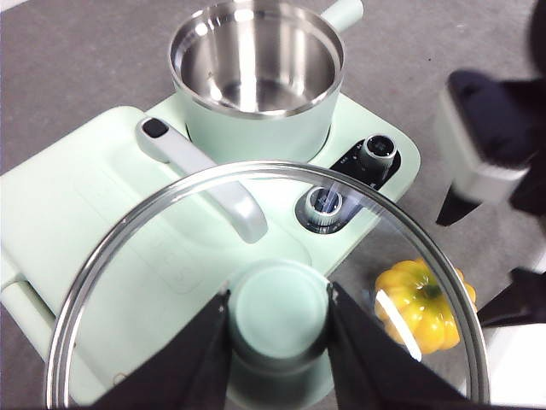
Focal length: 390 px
(1) I'm wondering how far the point at [507, 166] is from the small steamer @ [257, 60]. In cm, please. Answer in JSON.
Solution: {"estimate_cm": 31.3}
(2) I'm wondering how far the point at [146, 90] is from the point at [403, 145]. In cm, please. Answer in JSON.
Solution: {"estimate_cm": 33.4}
(3) I'm wondering how far the point at [49, 78] is from the point at [405, 338]. In cm, please. Answer in JSON.
Solution: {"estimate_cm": 53.6}
(4) I'm wondering how far the point at [153, 88] is from the point at [162, 73]. In cm, please. Answer in JSON.
Solution: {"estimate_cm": 3.1}
